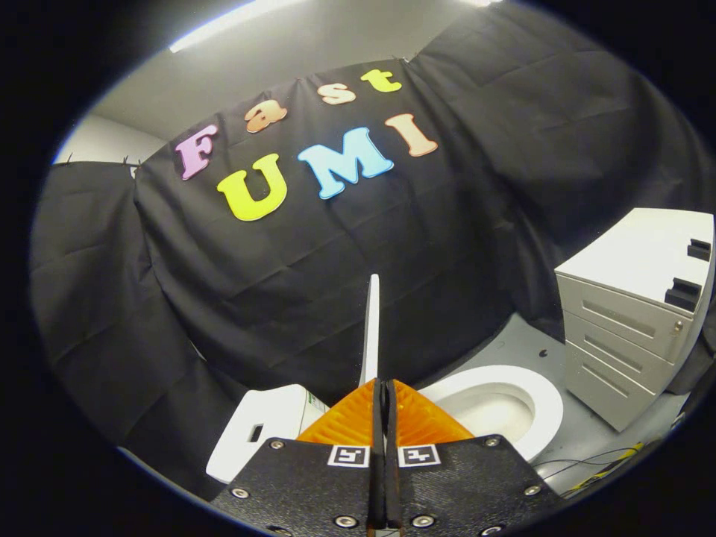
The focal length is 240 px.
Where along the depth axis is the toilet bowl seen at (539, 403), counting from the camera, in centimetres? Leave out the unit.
27.9
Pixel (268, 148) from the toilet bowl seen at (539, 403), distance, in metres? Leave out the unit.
1.443
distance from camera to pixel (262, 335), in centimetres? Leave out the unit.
99.4
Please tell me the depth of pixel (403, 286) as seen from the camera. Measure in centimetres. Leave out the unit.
106.8
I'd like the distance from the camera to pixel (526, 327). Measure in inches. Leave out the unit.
41.9
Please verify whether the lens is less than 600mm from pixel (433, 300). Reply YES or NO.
NO.
